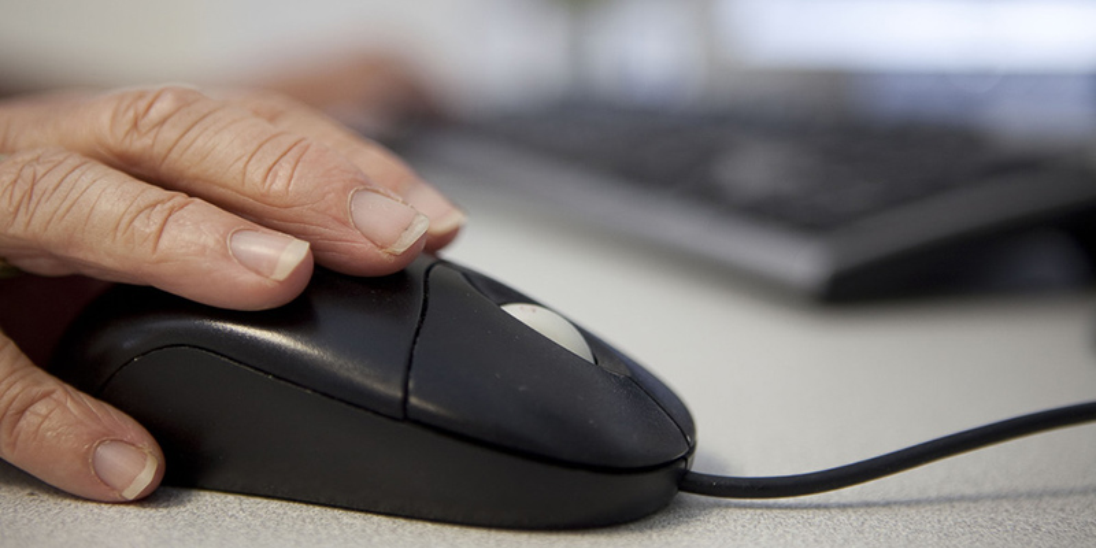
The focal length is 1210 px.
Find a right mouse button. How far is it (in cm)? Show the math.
Location: (528, 388)
Edge pixels: (421, 336), (676, 459)
Span in the image = √((676 - 421)² + (459 - 336)²) = 283 px
Real span ≈ 4.6 cm
Distance from the camera = focal length × real span / span in the image = 1210 × 4.6 / 283 = 19.7 cm
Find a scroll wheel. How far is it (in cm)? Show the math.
Location: (551, 328)
Edge pixels: (503, 304), (596, 362)
Span in the image = √((596 - 503)² + (362 - 304)²) = 110 px
Real span ≈ 2.0 cm
Distance from the camera = focal length × real span / span in the image = 1210 × 2.0 / 110 = 22.0 cm
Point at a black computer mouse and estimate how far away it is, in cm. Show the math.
Location: (392, 400)
Edge pixels: (58, 356), (693, 444)
Span in the image = √((693 - 58)² + (444 - 356)²) = 641 px
Real span ≈ 10.7 cm
Distance from the camera = focal length × real span / span in the image = 1210 × 10.7 / 641 = 20.2 cm
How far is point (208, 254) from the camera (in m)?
0.206
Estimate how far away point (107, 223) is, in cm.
21.3
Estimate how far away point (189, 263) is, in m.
0.206
